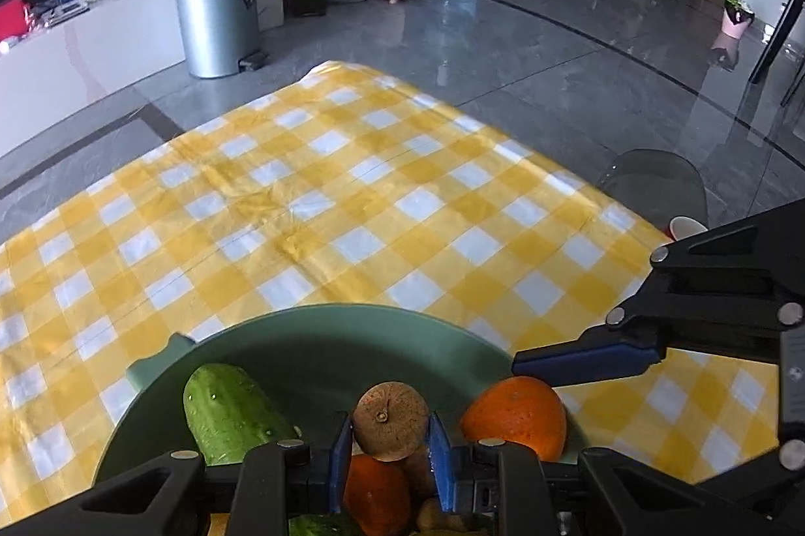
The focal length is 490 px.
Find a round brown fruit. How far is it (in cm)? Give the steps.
Pixel: (392, 421)
Opposite edges: (391, 381), (391, 461)
Span in the image = 461 - 381 = 80 px
Actual span ≈ 2.7 cm
Depth = focal length × actual span / span in the image = 490 × 2.7 / 80 = 16.5 cm
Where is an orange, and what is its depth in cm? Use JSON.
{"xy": [515, 416], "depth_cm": 15.7}
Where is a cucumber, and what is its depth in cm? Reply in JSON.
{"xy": [234, 420], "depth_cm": 16.0}
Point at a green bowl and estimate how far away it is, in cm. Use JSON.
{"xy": [329, 322], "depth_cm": 20.9}
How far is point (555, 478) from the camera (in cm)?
9.8
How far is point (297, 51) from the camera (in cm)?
143.0
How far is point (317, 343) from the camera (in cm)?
21.5
